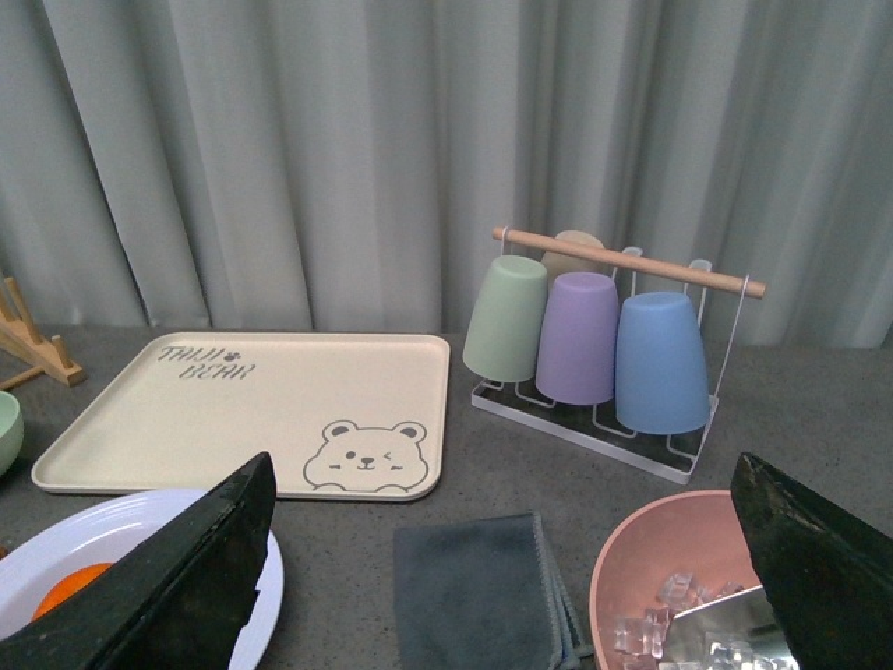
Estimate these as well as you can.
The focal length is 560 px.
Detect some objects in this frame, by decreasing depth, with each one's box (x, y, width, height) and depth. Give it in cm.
1. wooden dish rack: [0, 276, 87, 115]; 66.1 cm
2. beige tray: [32, 332, 417, 169]; 58.8 cm
3. cup drying rack: [472, 228, 294, 256]; 54.9 cm
4. plastic cup: [541, 230, 63, 59]; 54.7 cm
5. plastic cup: [463, 255, 85, 127]; 53.0 cm
6. light green bowl: [0, 391, 24, 85]; 51.0 cm
7. plastic cup: [536, 272, 82, 133]; 48.9 cm
8. plastic cup: [615, 292, 95, 144]; 45.2 cm
9. white plate: [0, 489, 283, 181]; 42.4 cm
10. dark gray cloth: [395, 512, 198, 158]; 39.5 cm
11. clear ice cube: [657, 572, 41, 39]; 35.7 cm
12. clear ice cube: [614, 617, 39, 38]; 32.7 cm

